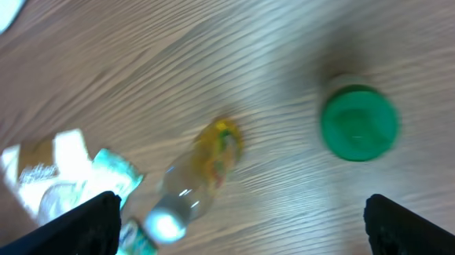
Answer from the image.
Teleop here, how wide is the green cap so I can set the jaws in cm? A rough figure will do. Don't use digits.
Seven centimetres.
